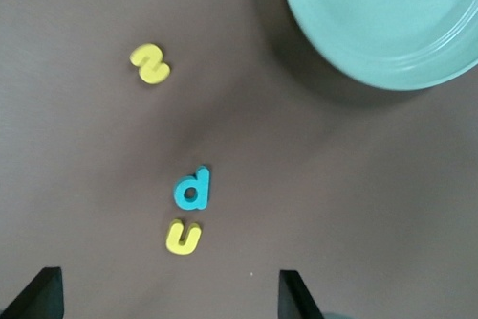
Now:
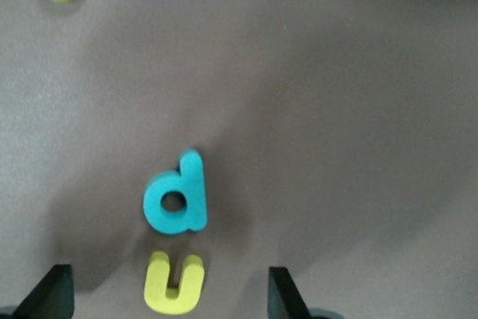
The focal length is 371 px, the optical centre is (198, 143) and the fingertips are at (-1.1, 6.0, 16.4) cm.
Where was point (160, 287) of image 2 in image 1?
[175, 238]
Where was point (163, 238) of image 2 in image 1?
[182, 211]
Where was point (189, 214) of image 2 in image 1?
[198, 200]
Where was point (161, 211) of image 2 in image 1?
[183, 197]
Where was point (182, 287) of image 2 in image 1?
[187, 239]
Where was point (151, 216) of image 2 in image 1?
[177, 199]
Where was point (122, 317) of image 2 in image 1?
[150, 255]
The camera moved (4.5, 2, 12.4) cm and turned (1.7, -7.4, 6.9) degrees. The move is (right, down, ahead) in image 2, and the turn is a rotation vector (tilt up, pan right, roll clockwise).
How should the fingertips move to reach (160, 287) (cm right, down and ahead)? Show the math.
Match in image 1: (175, 238)
Lens distortion: small
With the camera's turn undone = (175, 238) rotated by (-1.7, 7.4, -6.9) degrees = (235, 249)
Shift in x = 235 - 160 = 75 px
Pixels from centre = 235 - 198 = 37 px
Depth = (focal length * move right - pixels from centre * move ahead) / shift = (371 * 4.5 - 37 * 12.4) / 75 = (1669.5 - 458.8) / 75 = 1210.7 / 75 = 16.1 cm
Right of the camera = (x - centre x) * depth / focal length = (160 - 198) * 16.1 / 371 = -1.6 cm
Down from the camera = (y - centre y) * depth / focal length = (287 - 143) * 16.1 / 371 = 6.2 cm
From the fingertips = (right, down, depth) - fingertips = (-1.6, 6.2, 16.1) - (-1.1, 6.0, 16.4) = (-0.5, 0.2, -0.3) cm
Between the fingers? yes
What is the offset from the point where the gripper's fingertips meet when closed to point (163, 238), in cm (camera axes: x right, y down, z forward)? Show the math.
Match in image 1: (182, 211)
Lens distortion: small
With the camera's turn undone = (182, 211) rotated by (-1.7, 7.4, -6.9) degrees = (239, 221)
Shift in x = 239 - 163 = 76 px
Pixels from centre = 239 - 198 = 41 px
Depth = (focal length * move right - pixels from centre * move ahead) / shift = (371 * 4.5 - 41 * 12.4) / 76 = (1669.5 - 508.4) / 76 = 1161.1 / 76 = 15.3 cm
Right of the camera = (x - centre x) * depth / focal length = (163 - 198) * 15.3 / 371 = -1.4 cm
Down from the camera = (y - centre y) * depth / focal length = (238 - 143) * 15.3 / 371 = 3.9 cm
From the fingertips = (right, down, depth) - fingertips = (-1.4, 3.9, 15.3) - (-1.1, 6.0, 16.4) = (-0.3, -2.1, -1.1) cm
Between the fingers? no
